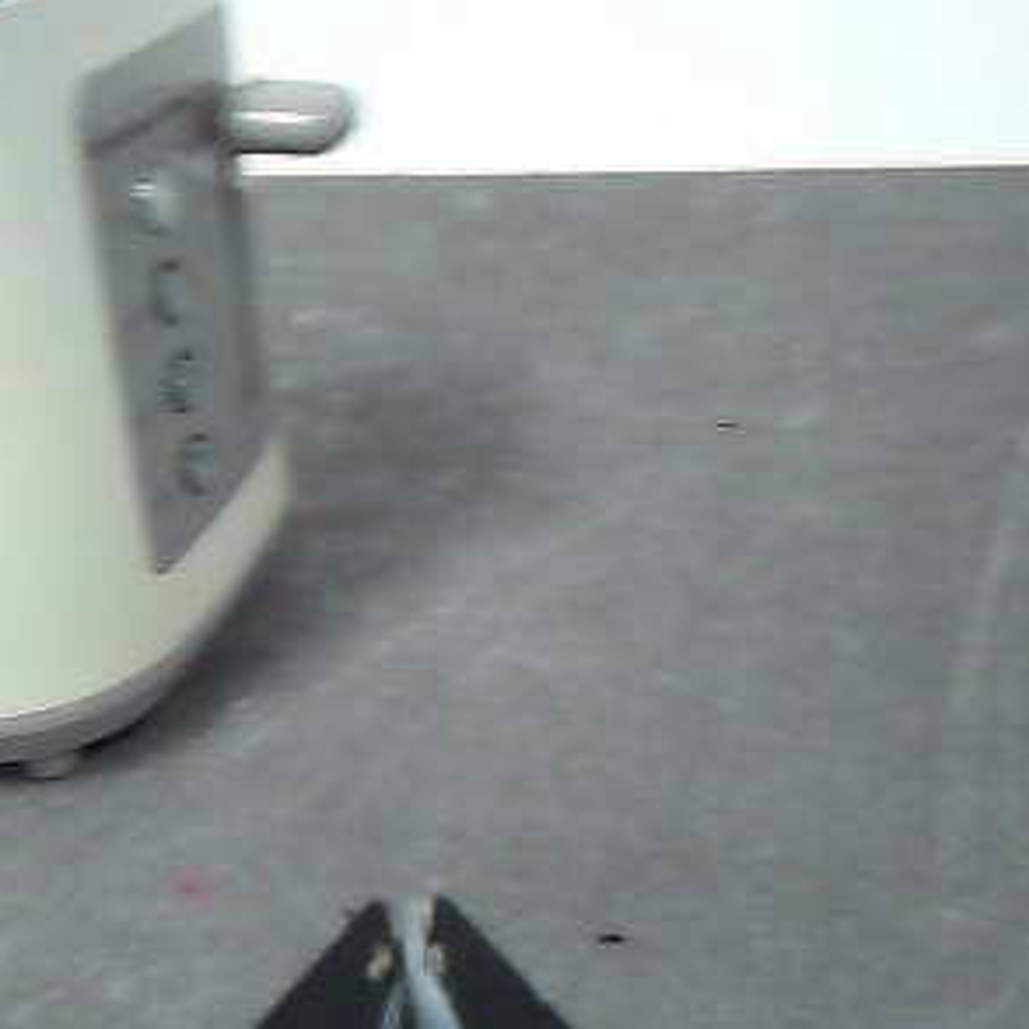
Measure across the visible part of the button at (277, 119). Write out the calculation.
Real size ≈ 3.0 cm
Edges: (225, 119), (358, 119)
Apparent size = 358 - 225 = 133 px
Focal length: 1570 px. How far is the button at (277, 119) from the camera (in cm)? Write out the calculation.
Distance = focal length · real size / apparent size = 1570 · 3.0 / 133 = 35.4 cm
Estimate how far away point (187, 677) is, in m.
0.405
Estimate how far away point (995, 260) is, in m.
0.611
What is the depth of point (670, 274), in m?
0.631
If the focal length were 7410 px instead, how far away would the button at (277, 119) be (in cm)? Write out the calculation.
Distance = focal length · real size / apparent size = 7410 · 3.0 / 133 = 167.1 cm
